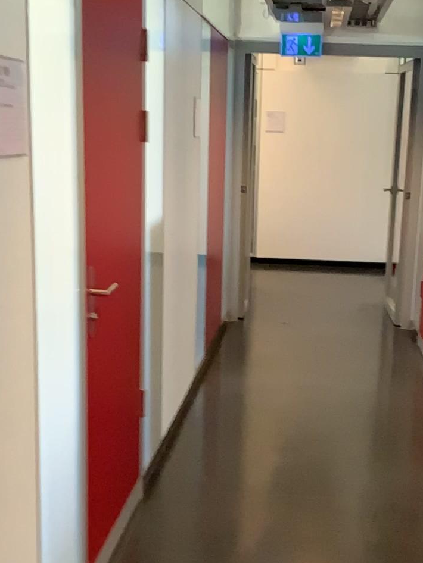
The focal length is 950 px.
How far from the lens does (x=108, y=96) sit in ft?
10.7

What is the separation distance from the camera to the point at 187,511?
155 inches

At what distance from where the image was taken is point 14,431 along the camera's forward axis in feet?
7.42

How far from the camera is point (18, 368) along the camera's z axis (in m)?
2.28

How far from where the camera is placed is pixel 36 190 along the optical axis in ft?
8.36

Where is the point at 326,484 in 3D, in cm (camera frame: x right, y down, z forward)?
(52, 92, 424)

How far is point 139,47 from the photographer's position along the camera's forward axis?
370cm

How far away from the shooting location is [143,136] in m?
3.78

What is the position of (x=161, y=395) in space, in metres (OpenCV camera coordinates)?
(-0.23, 0.52, 4.36)

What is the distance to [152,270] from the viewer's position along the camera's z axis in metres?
3.99

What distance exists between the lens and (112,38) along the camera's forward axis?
3.29m

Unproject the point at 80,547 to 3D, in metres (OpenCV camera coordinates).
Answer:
(-0.40, 0.82, 2.91)
